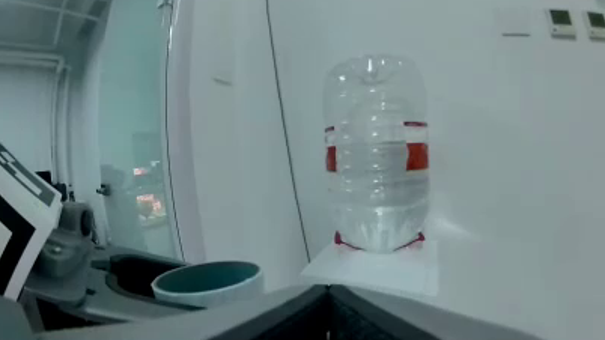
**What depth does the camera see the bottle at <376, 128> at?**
That's 17.7in.

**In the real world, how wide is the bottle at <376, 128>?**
About 8.5in.

